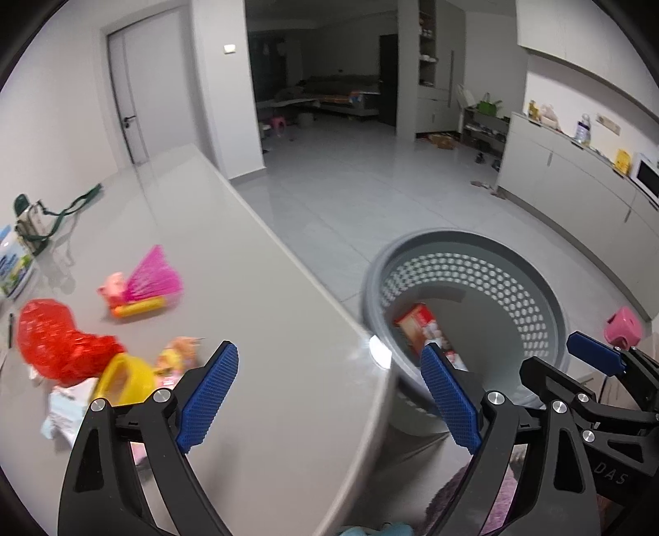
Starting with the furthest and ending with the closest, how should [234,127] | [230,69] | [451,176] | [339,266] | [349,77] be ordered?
1. [349,77]
2. [451,176]
3. [234,127]
4. [230,69]
5. [339,266]

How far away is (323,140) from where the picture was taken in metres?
3.005

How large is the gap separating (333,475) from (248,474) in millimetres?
55

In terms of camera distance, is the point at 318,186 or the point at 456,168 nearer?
the point at 318,186

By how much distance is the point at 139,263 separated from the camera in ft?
0.895

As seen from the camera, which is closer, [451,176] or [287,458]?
[287,458]

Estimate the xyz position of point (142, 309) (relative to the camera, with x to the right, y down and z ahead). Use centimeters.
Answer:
(-19.2, 3.5, 20.6)

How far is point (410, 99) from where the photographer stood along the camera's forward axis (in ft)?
8.603

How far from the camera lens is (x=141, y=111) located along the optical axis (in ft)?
4.667

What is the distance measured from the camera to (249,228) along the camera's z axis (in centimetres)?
30.7

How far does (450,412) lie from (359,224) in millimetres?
1559

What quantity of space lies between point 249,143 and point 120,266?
7.045ft

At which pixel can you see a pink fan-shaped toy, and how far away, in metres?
(144, 284), 0.204 metres

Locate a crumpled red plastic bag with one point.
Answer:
(54,337)

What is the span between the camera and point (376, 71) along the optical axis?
3434mm

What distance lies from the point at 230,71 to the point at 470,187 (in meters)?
2.358

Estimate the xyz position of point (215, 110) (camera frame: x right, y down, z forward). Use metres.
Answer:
(-0.961, -1.387, 1.627)

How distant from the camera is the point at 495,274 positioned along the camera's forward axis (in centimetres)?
32.3

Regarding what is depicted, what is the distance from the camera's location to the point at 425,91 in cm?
252.1
